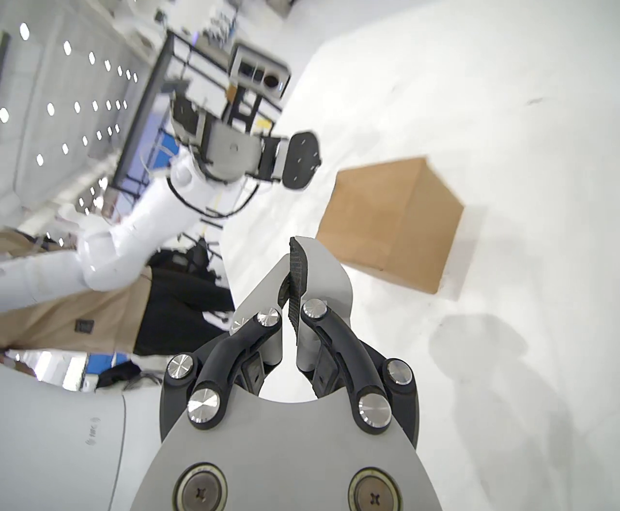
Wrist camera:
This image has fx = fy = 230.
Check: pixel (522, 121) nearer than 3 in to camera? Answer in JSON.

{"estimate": false}

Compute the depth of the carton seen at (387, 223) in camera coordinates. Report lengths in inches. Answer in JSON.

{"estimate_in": 6.1}

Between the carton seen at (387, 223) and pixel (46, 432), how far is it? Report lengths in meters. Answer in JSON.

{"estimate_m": 0.480}

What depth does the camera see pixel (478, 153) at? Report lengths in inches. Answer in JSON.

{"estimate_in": 7.6}

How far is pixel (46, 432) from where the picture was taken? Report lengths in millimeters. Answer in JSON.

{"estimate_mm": 273}

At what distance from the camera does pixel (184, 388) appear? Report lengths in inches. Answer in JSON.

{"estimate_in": 2.5}

